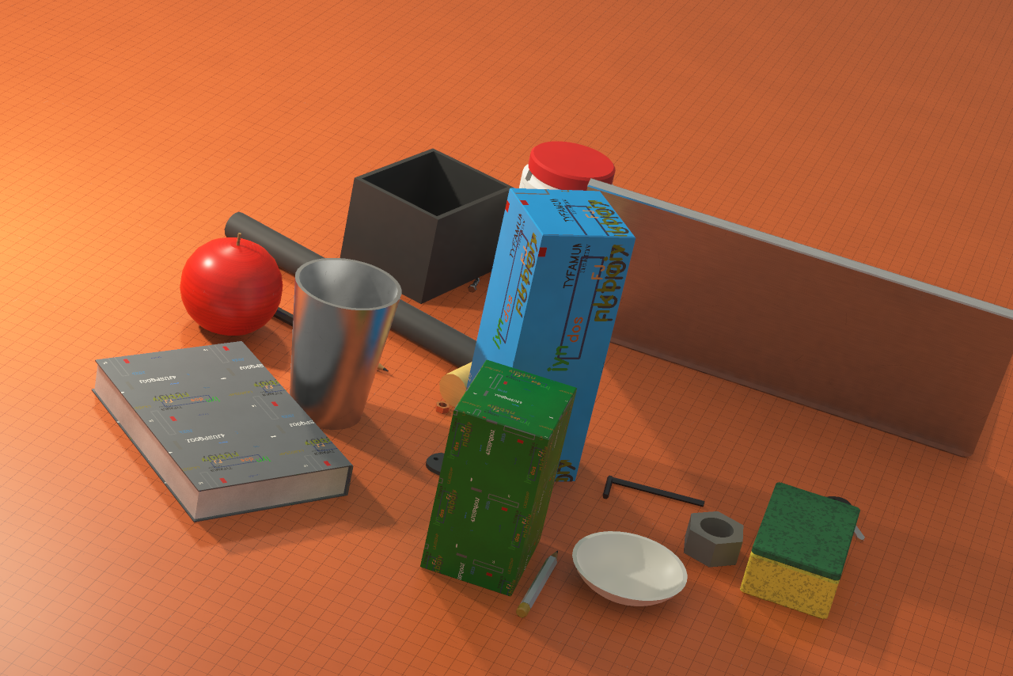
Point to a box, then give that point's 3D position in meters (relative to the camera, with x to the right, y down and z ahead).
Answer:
(497,476), at (-0.006, 0.091, 1.459)

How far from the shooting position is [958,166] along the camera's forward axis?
2347mm

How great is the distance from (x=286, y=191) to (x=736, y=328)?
1.491 ft

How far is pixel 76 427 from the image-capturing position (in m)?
1.575

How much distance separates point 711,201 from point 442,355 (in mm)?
482

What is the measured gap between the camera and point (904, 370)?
171.8cm

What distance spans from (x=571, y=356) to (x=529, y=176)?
31.1 centimetres

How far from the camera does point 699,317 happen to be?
5.787 feet

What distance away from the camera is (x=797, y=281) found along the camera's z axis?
166.9 cm

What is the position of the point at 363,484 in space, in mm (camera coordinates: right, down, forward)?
(-102, 104, 1583)

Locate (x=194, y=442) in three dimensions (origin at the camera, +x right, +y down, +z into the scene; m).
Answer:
(-0.217, 0.072, 1.539)

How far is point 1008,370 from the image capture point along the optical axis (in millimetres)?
1947

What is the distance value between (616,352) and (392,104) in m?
0.481

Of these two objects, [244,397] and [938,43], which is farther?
[938,43]

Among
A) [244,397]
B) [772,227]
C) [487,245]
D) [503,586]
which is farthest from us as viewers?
[772,227]

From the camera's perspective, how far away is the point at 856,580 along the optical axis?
1.599 metres

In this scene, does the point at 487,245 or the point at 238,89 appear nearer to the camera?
the point at 487,245

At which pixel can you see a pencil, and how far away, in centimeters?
[536, 586], 150.1 centimeters

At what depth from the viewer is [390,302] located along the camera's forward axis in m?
1.598
